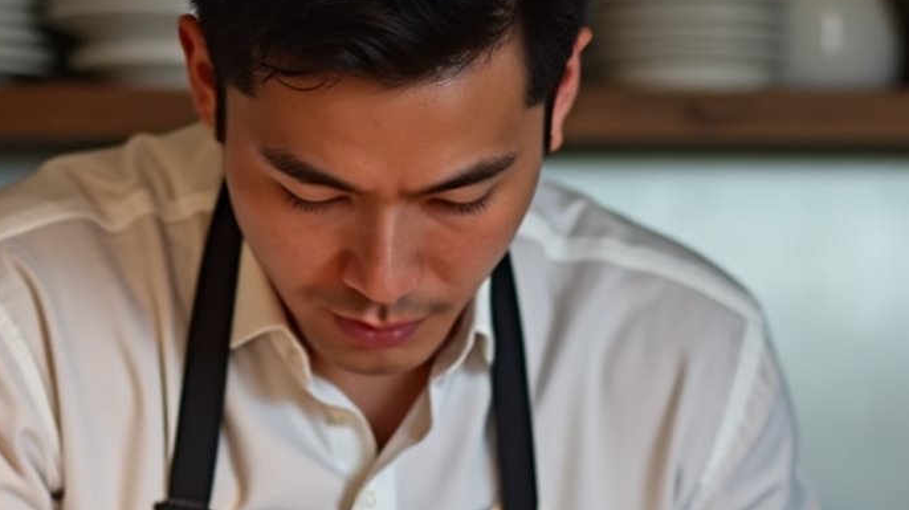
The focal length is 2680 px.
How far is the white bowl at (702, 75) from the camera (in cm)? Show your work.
Endpoints: (616, 76), (771, 76)
True size ≈ 16.1 cm
Apparent size = 771 - 616 = 155 px
Distance from the camera = focal length * true size / apparent size = 2680 * 16.1 / 155 = 278.4 cm
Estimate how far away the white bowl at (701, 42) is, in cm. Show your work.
Endpoints: (611, 35), (777, 52)
True size ≈ 17.3 cm
Apparent size = sqrt((777 - 611)^2 + (52 - 35)^2) = 167 px
Distance from the camera = focal length * true size / apparent size = 2680 * 17.3 / 167 = 277.6 cm
